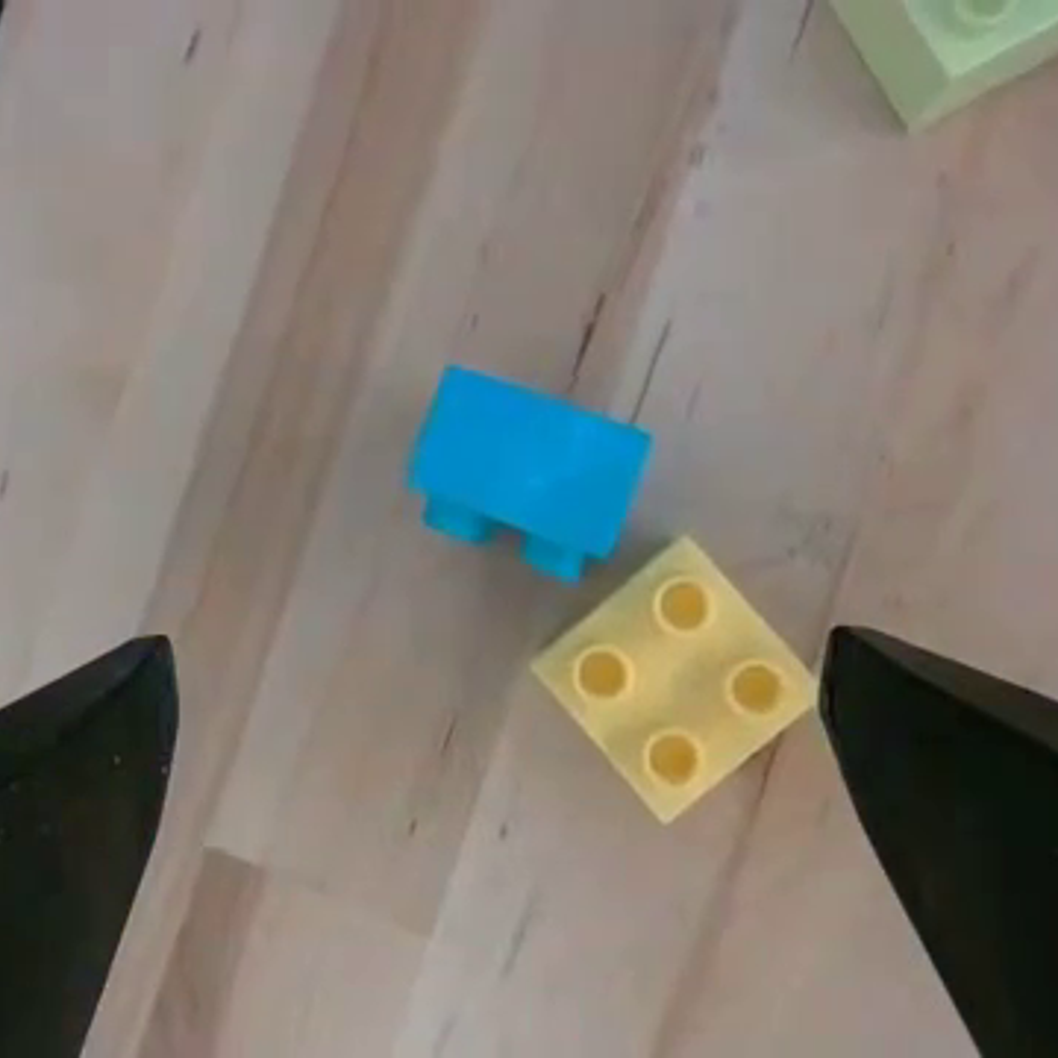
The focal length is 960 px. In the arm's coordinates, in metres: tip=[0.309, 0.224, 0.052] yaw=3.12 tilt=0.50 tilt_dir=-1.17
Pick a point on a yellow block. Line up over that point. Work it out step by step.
Yellow block: at (677, 677)
Where the gripper would land: (558, 669)
Gap right in the picture ≈ 0.018 m
Gap up in the picture ≈ -0.001 m
Picture right, in the arm's axes = (cos(yaw), sin(yaw)) = (cos(3.12), sin(3.12)) = (-1.000, 0.022)
Picture up, in the arm's axes = (-sin(yaw), cos(yaw)) = (-0.022, -1.000)
Move = gap right × picture right + gap up × picture up = 0.018 × (-1.000, 0.022) + (-0.001) × (-0.022, -1.000) = (-0.018, 0.001) m
Target = tip + move = (0.309, 0.224) + (-0.018, 0.001) = (0.291, 0.225) m
Length of the move = √((-0.018)² + 0.001²) = 0.018 m
Lined up before moving (within 0.02 m)? 0.018 < 0.02, so yes
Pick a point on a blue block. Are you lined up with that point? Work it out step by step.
Blue block: at (527, 465)
Where the gripper would land: (558, 669)
Gap right in the picture ≈ -0.003 m
Gap up in the picture ≈ 0.030 m
Picture right, in the arm's axes = (cos(yaw), sin(yaw)) = (cos(3.12), sin(3.12)) = (-1.000, 0.022)
Picture up, in the arm's axes = (-sin(yaw), cos(yaw)) = (-0.022, -1.000)
Move = gap right × picture right + gap up × picture up = -0.003 × (-1.000, 0.022) + 0.030 × (-0.022, -1.000) = (0.002, -0.030) m
Target = tip + move = (0.309, 0.224) + (0.002, -0.030) = (0.311, 0.194) m
Length of the move = √(0.002² + (-0.030)²) = 0.030 m
Lined up (within 0.02 m)? 0.030 ≥ 0.02, so no
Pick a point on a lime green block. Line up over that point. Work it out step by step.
Lime green block: at (944, 48)
Where the gripper would land: (558, 669)
Gap right in the picture ≈ 0.059 m
Gap up in the picture ≈ 0.095 m
Picture right, in the arm's axes = (cos(yaw), sin(yaw)) = (cos(3.12), sin(3.12)) = (-1.000, 0.022)
Picture up, in the arm's axes = (-sin(yaw), cos(yaw)) = (-0.022, -1.000)
Move = gap right × picture right + gap up × picture up = 0.059 × (-1.000, 0.022) + 0.095 × (-0.022, -1.000) = (-0.061, -0.094) m
Target = tip + move = (0.309, 0.224) + (-0.061, -0.094) = (0.248, 0.130) m
Length of the move = √((-0.061)² + (-0.094)²) = 0.112 m
Lined up before moving (within 0.02 m)? 0.112 ≥ 0.02, so no
